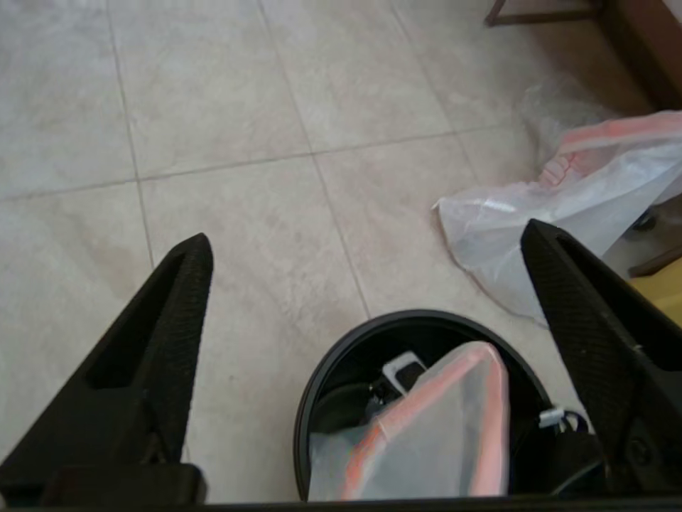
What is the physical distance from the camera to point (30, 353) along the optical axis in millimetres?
621

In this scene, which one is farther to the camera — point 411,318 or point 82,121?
point 82,121

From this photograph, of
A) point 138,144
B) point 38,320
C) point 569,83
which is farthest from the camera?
point 569,83

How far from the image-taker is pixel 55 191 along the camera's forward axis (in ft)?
2.405

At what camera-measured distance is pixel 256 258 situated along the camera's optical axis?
0.750m

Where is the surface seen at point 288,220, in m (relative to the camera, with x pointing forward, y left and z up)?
(0.795, 0.093, 0.061)

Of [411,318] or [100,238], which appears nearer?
[411,318]

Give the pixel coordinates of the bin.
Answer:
(329, 370)

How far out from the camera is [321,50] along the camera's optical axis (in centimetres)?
100.9

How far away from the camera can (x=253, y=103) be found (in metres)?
0.902

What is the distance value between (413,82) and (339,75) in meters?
0.161

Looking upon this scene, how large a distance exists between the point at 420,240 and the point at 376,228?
81 mm

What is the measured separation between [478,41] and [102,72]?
832mm

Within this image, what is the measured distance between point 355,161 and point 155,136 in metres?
0.368

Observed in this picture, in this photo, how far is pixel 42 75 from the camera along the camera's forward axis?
2.718ft

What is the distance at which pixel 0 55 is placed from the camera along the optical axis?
32.51 inches

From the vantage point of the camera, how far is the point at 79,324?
2.131ft

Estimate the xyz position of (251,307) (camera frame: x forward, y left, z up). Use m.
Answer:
(0.711, 0.140, -0.080)
